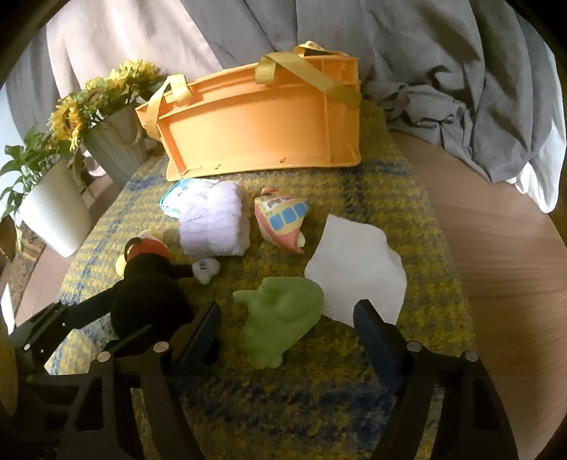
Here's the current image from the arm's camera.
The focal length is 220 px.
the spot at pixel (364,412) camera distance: 96 mm
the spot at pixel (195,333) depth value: 84 mm
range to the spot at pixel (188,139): 254 mm
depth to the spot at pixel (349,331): 135 mm
